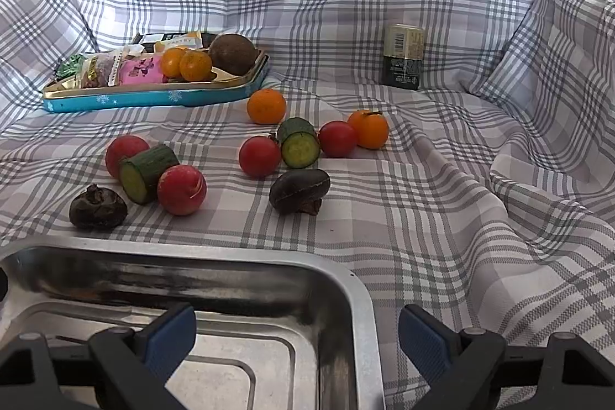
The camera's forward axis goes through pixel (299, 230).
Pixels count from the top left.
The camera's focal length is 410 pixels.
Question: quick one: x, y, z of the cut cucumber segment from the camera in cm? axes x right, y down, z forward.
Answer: (-11.5, -3.0, 28.9)

